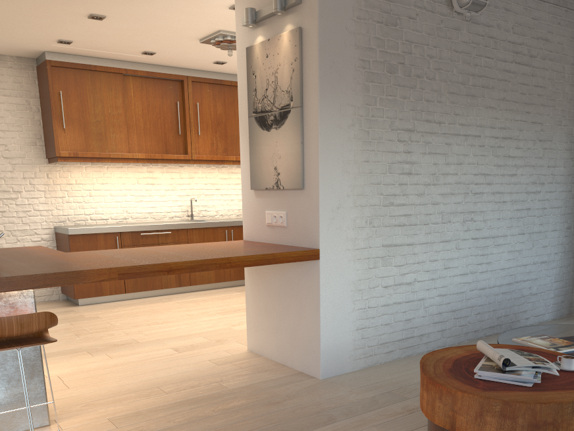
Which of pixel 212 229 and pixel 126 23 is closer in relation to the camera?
pixel 126 23

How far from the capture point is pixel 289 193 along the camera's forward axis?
4130 millimetres

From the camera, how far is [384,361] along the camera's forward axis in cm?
426

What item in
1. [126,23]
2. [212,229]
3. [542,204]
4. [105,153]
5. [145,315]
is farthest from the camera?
[212,229]

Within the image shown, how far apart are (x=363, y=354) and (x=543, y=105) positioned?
2.84m

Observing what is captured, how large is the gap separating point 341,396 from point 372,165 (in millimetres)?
1616

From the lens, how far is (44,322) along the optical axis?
2.69m

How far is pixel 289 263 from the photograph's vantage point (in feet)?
13.6

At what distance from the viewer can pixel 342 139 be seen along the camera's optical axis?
395 centimetres

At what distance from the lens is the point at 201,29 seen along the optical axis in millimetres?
5948

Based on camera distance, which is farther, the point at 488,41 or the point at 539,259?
the point at 539,259

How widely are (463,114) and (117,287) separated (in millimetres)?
4483

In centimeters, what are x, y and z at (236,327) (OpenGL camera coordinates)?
(-50, -109, -553)

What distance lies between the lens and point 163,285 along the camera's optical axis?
7349 millimetres

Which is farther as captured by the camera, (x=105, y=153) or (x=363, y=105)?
(x=105, y=153)

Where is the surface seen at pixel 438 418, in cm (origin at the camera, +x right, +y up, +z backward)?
(69, -91, -247)

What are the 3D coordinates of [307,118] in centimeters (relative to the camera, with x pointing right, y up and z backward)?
(14, 62, -393)

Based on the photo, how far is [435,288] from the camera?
4557mm

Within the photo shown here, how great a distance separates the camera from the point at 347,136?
3.98m

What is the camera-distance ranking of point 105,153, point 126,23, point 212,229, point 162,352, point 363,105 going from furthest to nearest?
point 212,229 > point 105,153 > point 126,23 > point 162,352 > point 363,105

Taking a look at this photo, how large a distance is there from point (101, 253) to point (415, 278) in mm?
2304

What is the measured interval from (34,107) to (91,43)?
1.22 m

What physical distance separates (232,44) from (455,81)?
8.21 feet
